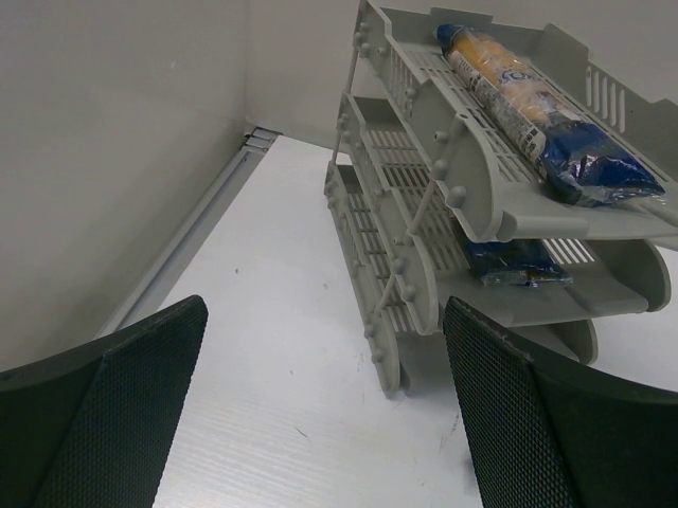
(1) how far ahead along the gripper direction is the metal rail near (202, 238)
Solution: 25.5cm in the pointing direction.
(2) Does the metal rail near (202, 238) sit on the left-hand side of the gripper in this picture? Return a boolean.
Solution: True
